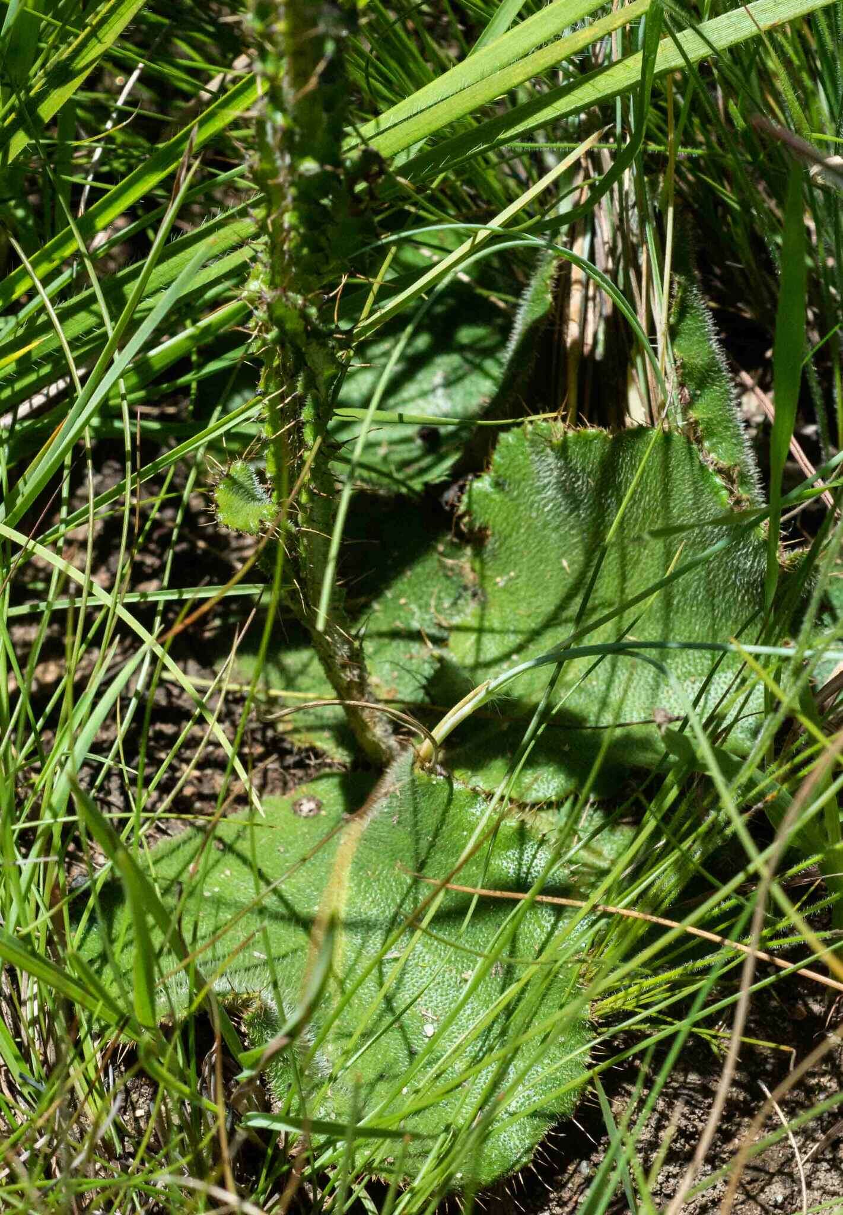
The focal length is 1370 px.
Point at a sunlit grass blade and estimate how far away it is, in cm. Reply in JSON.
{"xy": [786, 358], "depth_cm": 31.2}
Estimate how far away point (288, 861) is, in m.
0.39
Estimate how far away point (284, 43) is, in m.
0.25
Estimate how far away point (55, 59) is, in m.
0.37
